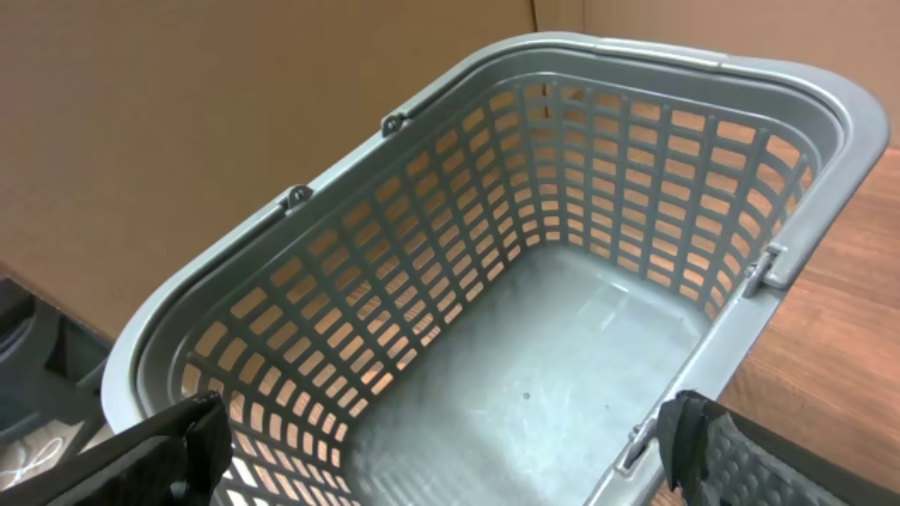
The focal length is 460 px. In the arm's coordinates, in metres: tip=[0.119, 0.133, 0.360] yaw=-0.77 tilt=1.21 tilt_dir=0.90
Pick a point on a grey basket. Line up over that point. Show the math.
Grey basket: at (445, 323)
Spot straight below the gripper: below the image
Gap right in the image ≈ -0.094 m
Gap up in the image ≈ 0.255 m
Image right, in the arm's axes = (cos(yaw), sin(yaw)) = (cos(-0.77), sin(-0.77)) = (0.718, -0.696)
Image up, in the arm's axes = (-sin(yaw), cos(yaw)) = (0.696, 0.718)
Move = gap right * image right + gap up * image up = -0.094 * (0.718, -0.696) + 0.255 * (0.696, 0.718) = (0.110, 0.249) m
Target = tip + move = (0.119, 0.133) + (0.110, 0.249) = (0.229, 0.382) m
Length of the move = sqrt(0.110^2 + 0.249^2) = 0.272 m
Already lined up (within 0.02 m)? 0.272 >= 0.02, so no
